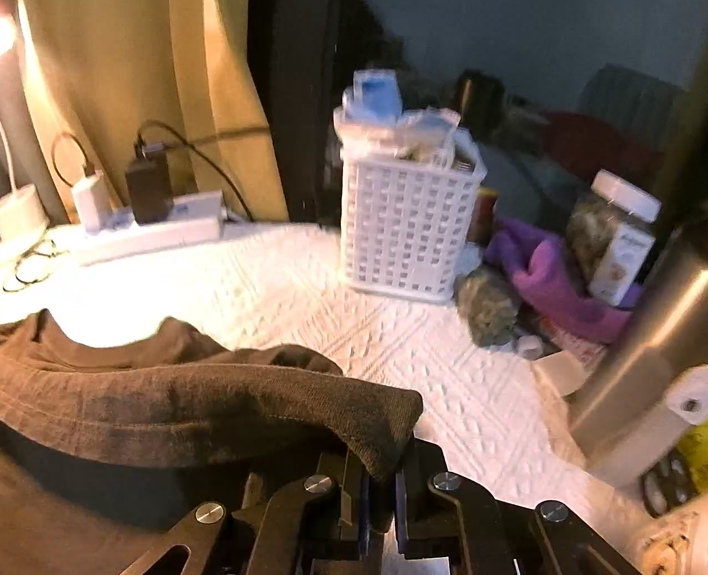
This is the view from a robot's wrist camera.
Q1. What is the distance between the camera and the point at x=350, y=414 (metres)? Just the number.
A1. 0.093

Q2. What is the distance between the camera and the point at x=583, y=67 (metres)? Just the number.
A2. 0.285

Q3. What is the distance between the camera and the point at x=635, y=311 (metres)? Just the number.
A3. 0.142

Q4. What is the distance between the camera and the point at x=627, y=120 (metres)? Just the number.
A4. 0.302

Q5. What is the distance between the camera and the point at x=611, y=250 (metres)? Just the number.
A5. 0.225

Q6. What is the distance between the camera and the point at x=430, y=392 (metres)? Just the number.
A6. 0.214

